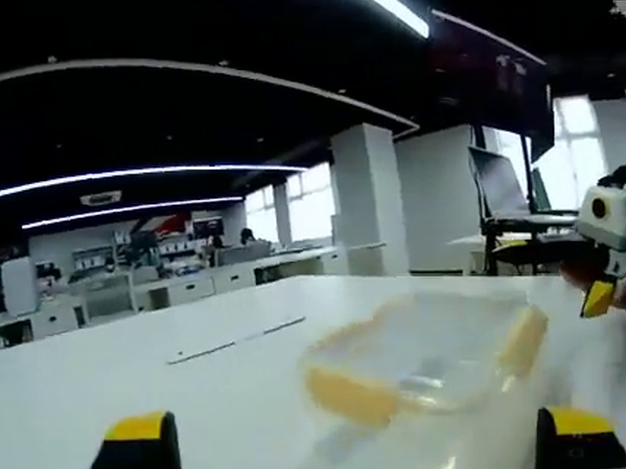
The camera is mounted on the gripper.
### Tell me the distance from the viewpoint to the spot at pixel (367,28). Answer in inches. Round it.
~99 in

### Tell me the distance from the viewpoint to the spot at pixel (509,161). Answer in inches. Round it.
~39 in

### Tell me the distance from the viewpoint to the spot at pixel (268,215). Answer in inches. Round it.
~248 in

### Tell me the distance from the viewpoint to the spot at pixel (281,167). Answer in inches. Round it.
~237 in

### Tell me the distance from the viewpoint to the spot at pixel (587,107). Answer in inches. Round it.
~115 in

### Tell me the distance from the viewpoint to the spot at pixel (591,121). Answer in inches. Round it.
~114 in

